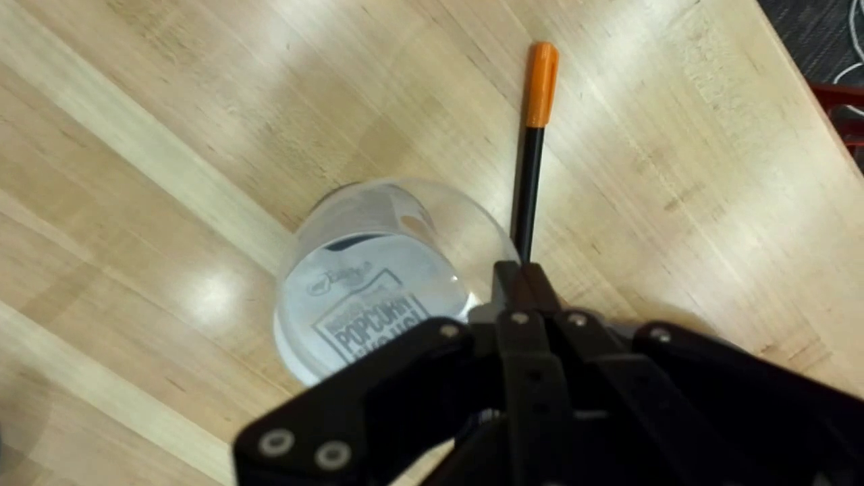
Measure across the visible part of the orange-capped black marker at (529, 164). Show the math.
True span: about 10.9 cm
Opposite edges: (517, 251), (547, 42)
Span in pixels = sqrt((547 - 517)^2 + (251 - 42)^2) = 211 px
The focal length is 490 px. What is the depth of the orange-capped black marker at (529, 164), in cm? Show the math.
Depth = focal length * true span / span in pixels = 490 * 10.9 / 211 = 25.3 cm
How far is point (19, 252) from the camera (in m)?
0.254
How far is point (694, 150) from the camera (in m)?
0.282
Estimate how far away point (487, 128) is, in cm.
26.3
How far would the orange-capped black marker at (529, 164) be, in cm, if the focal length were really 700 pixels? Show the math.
Depth = focal length * true span / span in pixels = 700 * 10.9 / 211 = 36.2 cm
